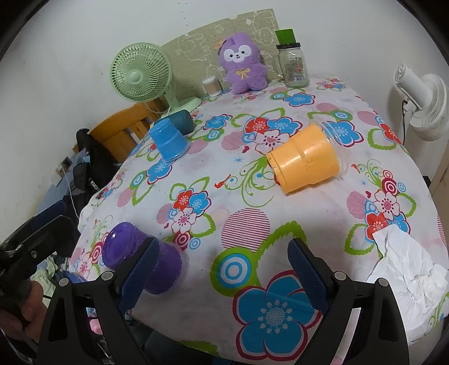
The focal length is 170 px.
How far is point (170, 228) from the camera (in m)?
0.24
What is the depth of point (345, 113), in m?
0.27
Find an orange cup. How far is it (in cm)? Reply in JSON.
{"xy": [312, 156], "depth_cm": 15.9}
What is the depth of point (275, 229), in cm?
18.3
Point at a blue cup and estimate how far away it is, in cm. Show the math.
Position in the image: (172, 145)
Edge pixels: (157, 148), (180, 131)
Apparent size = sqrt((180 - 157)^2 + (148 - 131)^2) = 29 px
Real size ≈ 5.9 cm
Distance from the camera = focal length * real size / apparent size = 170 * 5.9 / 29 = 34.6 cm
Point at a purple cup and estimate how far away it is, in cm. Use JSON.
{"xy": [122, 242], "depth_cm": 14.0}
